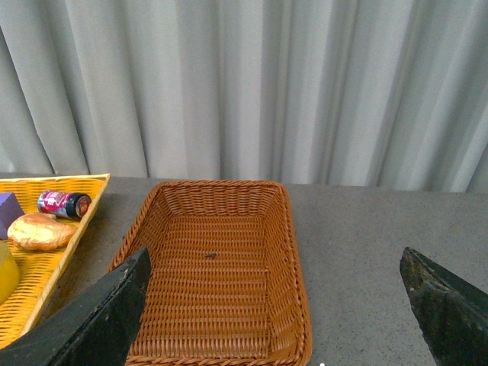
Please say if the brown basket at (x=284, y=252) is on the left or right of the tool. From the hand's current position, the brown basket at (x=284, y=252) is to the right.
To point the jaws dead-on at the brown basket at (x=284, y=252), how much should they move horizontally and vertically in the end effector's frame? The alignment correction needed for the brown basket at (x=284, y=252) in the end effector's frame is 0.047m to the right and 0.224m down.
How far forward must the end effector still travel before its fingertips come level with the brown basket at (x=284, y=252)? In the gripper's forward direction, the gap from the tips to the brown basket at (x=284, y=252) measures 0.247m.
